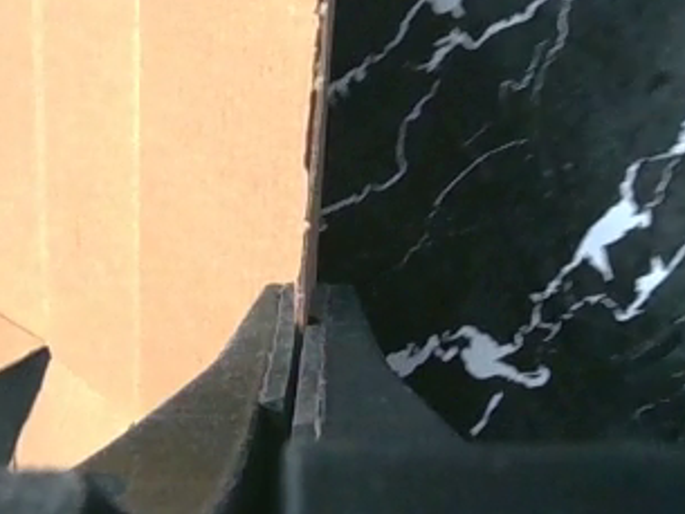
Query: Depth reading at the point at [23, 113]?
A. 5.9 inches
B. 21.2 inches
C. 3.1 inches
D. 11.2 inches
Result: D
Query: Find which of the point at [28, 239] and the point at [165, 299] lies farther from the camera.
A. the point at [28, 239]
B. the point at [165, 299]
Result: A
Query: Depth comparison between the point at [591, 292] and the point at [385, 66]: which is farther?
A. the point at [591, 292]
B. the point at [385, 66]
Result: B
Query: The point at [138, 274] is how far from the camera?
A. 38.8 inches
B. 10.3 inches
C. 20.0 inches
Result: B
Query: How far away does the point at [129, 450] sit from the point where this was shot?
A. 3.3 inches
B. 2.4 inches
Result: A
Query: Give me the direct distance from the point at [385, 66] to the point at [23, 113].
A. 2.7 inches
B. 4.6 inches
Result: B
